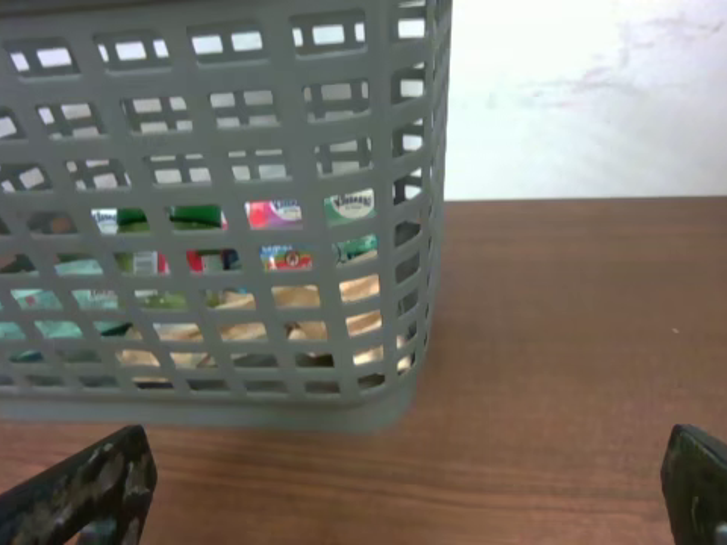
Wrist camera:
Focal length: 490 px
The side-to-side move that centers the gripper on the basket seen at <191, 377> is 0.13 meters to the left.
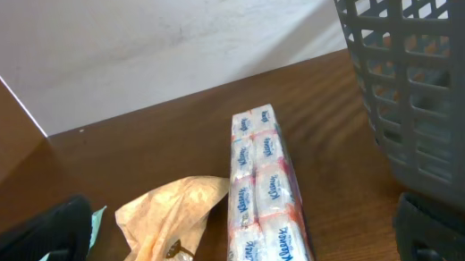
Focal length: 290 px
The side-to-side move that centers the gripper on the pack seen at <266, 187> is 0.01 meters to the right.
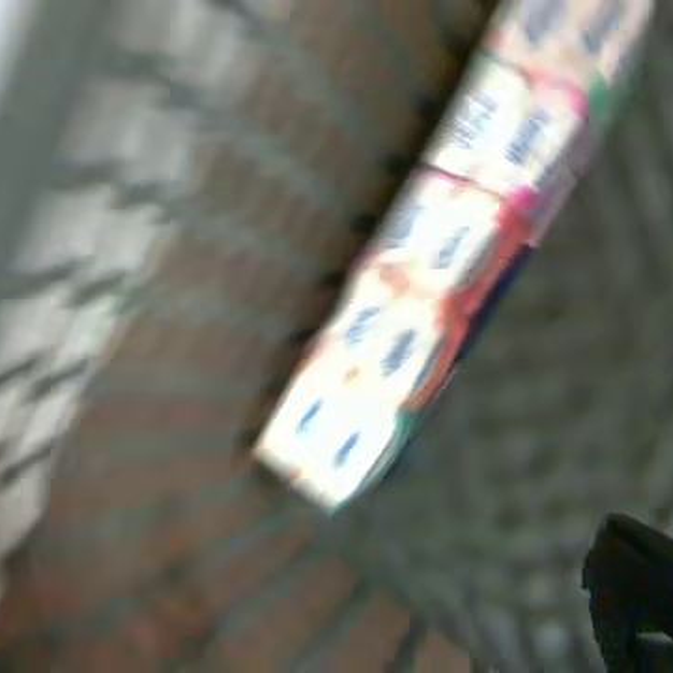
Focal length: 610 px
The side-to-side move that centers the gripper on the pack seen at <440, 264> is 0.07 meters to the right.
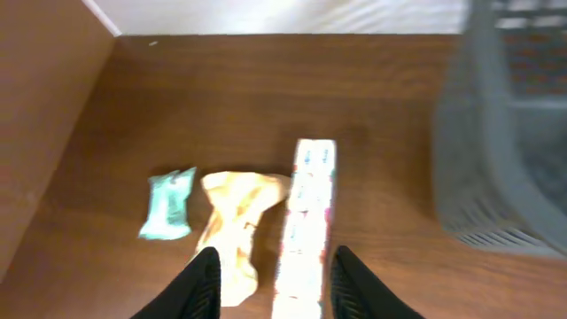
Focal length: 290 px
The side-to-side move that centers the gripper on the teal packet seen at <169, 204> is 0.18 meters to the left.
